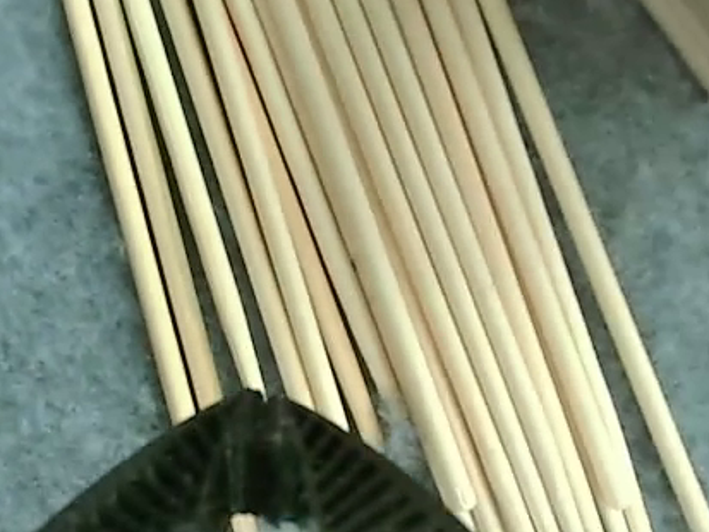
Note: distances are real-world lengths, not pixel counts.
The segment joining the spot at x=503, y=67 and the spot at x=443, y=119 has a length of two centimetres.
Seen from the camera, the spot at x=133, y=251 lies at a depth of seventeen centimetres.
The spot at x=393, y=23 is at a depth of eighteen centimetres.
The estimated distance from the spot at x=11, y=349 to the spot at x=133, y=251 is three centimetres.
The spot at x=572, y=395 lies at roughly eighteen centimetres from the camera.
